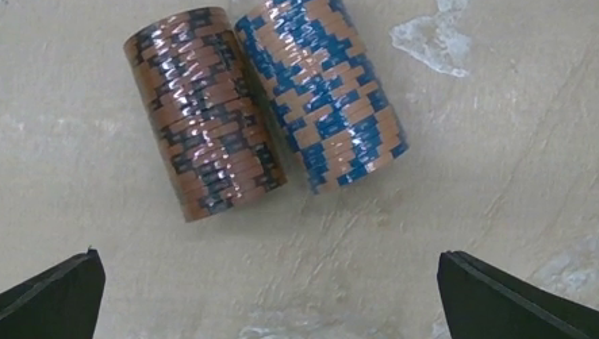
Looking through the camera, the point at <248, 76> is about twenty-one centimetres away.
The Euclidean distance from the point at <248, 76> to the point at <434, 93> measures seven centimetres.
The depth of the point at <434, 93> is twenty-three centimetres.
